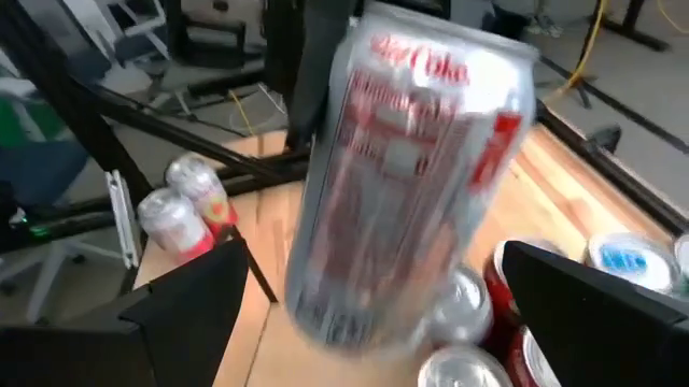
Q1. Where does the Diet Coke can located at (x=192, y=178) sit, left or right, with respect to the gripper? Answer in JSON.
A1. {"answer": "left"}

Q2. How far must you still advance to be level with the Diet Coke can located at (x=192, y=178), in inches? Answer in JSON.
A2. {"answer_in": 14.3}

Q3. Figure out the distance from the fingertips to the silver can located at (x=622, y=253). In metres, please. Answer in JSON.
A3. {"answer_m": 0.217}

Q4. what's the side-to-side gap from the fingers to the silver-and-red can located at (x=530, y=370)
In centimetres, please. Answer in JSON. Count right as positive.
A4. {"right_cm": 9.4}

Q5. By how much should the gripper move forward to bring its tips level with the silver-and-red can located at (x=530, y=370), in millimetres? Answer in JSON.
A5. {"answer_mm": 59}

